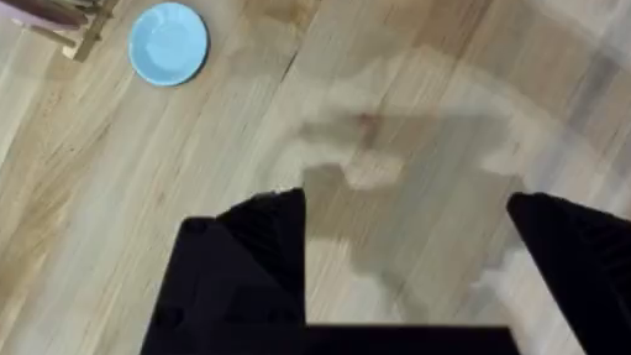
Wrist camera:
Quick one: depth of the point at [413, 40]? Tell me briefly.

From the viewpoint of this photo, the point at [413, 40] is 39.8cm away.

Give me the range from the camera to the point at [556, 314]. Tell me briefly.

In this image, the depth of the point at [556, 314] is roughly 37.9cm.

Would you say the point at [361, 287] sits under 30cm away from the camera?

No.

